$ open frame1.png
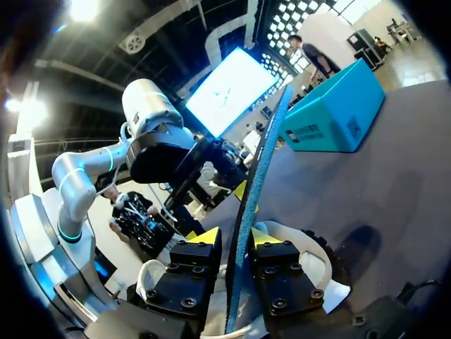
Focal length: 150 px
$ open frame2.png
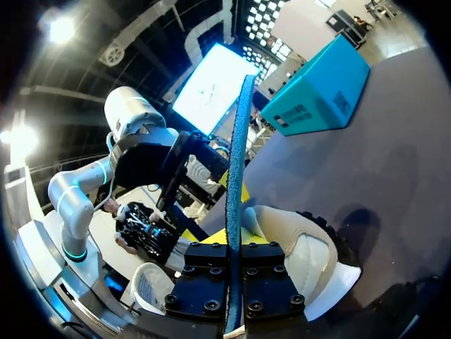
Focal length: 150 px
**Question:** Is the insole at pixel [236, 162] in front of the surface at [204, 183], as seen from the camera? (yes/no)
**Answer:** yes

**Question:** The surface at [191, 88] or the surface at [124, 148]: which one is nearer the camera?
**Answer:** Closer: the surface at [124, 148]

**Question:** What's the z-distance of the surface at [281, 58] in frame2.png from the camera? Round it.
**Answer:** The surface at [281, 58] in frame2.png sits about 496 cm away.

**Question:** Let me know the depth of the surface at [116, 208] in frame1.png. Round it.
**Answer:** I'd estimate 112 cm.

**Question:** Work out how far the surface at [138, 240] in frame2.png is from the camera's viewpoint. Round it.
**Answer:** 111 cm.

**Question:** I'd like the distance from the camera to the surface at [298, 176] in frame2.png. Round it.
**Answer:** Somewhere near 30 cm.

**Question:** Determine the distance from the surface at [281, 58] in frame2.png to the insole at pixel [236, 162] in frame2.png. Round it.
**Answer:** Straight line: 737 cm.

